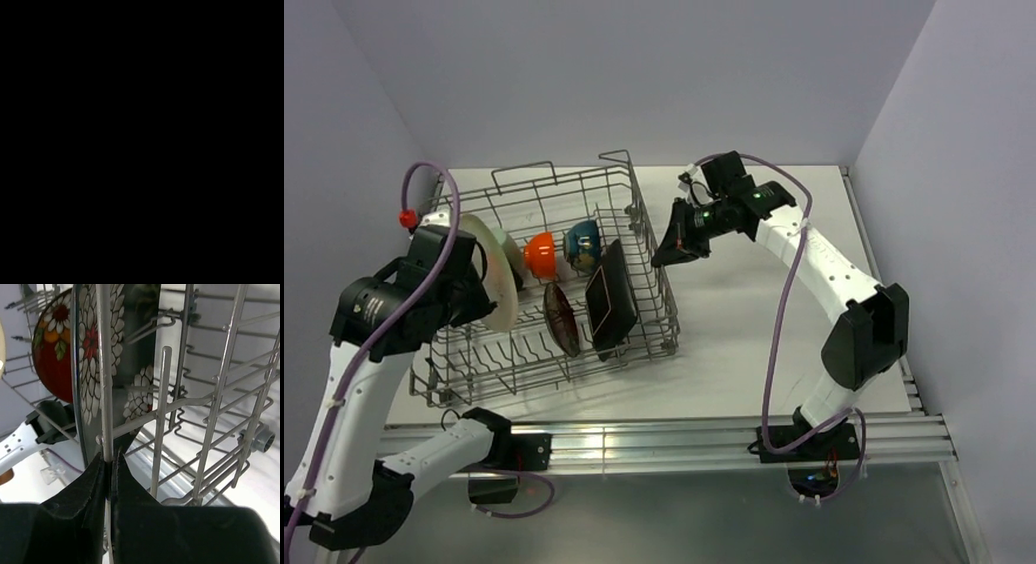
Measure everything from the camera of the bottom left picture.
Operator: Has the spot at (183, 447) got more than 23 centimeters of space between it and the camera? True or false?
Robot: True
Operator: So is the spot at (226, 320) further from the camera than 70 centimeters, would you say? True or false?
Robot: False
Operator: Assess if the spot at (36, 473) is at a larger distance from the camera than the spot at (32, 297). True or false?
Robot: True
